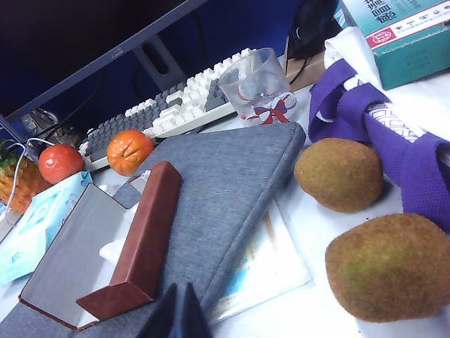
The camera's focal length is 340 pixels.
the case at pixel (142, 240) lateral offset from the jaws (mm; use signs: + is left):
55
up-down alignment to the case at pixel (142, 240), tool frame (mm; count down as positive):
134
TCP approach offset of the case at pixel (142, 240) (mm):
150
